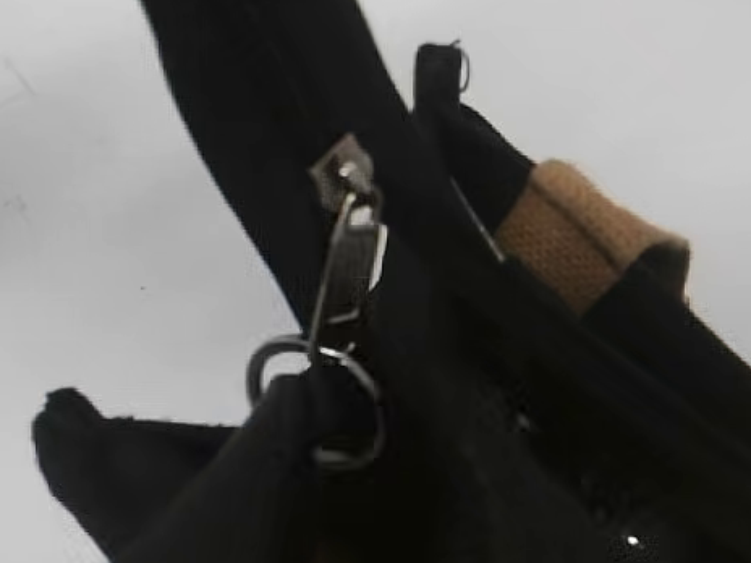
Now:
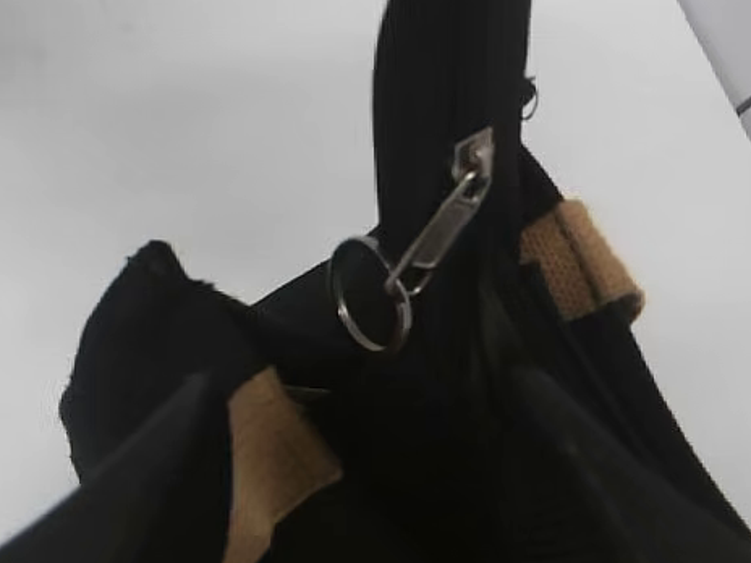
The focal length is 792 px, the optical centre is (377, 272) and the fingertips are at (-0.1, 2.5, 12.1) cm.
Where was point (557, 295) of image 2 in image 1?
[571, 274]
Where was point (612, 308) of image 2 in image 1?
[639, 269]
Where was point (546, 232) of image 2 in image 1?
[532, 208]
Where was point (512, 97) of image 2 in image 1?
[373, 84]
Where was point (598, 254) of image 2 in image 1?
[596, 213]
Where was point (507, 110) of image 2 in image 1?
[376, 101]
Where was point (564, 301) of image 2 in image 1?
[582, 279]
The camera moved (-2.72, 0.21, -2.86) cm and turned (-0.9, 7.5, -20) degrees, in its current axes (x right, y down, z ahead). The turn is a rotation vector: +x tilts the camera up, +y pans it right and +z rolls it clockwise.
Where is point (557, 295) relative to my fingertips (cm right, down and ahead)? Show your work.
In image 1: (571, 274)
Lens distortion: small
With the camera's turn undone = (571, 274) rotated by (0.9, -7.5, 20) degrees = (456, 309)
Parallax in x = 456 - 557 = -101 px
Pixels from centre = 456 - 377 = 79 px
Depth = (focal length · move right - pixels from centre · move ahead) / parallax = (792 · (-2.72) - 79 · (-2.86)) / (-101) = (-2154.24 - (-225.94)) / (-101) = -1928.3 / (-101) = 19.1 cm
Right of the camera = (x - centre x) · depth / focal length = (557 - 377) · 19.1 / 792 = 4.3 cm
Down from the camera = (y - centre y) · depth / focal length = (295 - 272) · 19.1 / 792 = 0.6 cm
From the fingertips = (right, down, depth) - fingertips = (4.3, 0.6, 19.1) - (-0.1, 2.5, 12.1) = (4.4, -1.9, 7.0) cm
Between the fingers? no
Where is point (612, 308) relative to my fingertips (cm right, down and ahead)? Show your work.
In image 1: (639, 269)
Lens distortion: small
With the camera's turn undone = (639, 269) rotated by (0.9, -7.5, 20) degrees = (518, 326)
Parallax in x = 518 - 612 = -94 px
Pixels from centre = 518 - 377 = 141 px
Depth = (focal length · move right - pixels from centre · move ahead) / parallax = (792 · (-2.72) - 141 · (-2.86)) / (-94) = (-2154.24 - (-403.26)) / (-94) = -1750.98 / (-94) = 18.6 cm
Right of the camera = (x - centre x) · depth / focal length = (612 - 377) · 18.6 / 792 = 5.5 cm
Down from the camera = (y - centre y) · depth / focal length = (308 - 272) · 18.6 / 792 = 0.8 cm
From the fingertips = (right, down, depth) - fingertips = (5.5, 0.8, 18.6) - (-0.1, 2.5, 12.1) = (5.6, -1.7, 6.5) cm
Between the fingers? no
